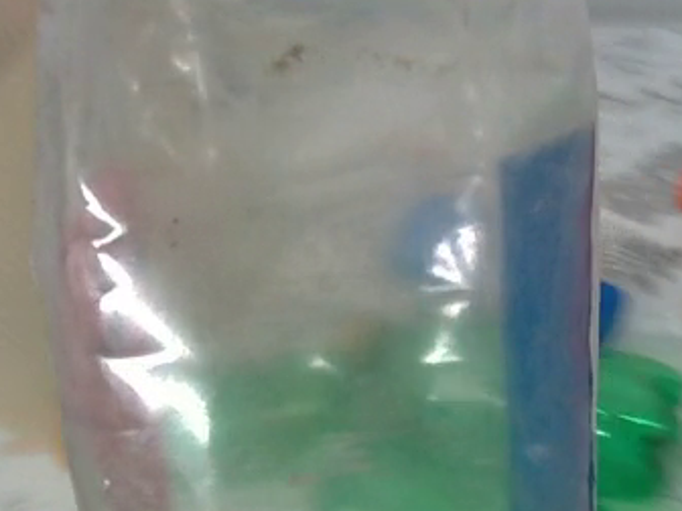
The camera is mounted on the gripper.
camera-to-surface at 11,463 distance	470 mm
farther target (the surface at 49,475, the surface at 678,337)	the surface at 49,475
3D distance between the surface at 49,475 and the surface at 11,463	34 mm
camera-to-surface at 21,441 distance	478 mm
